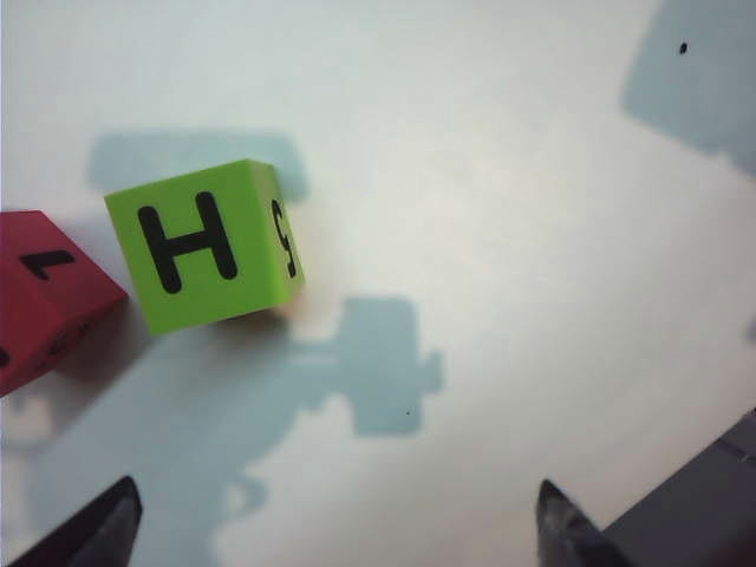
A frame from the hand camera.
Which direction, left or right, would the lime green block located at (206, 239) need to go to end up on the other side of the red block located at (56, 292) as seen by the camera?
left
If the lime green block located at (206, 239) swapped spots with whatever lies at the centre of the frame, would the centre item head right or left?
left
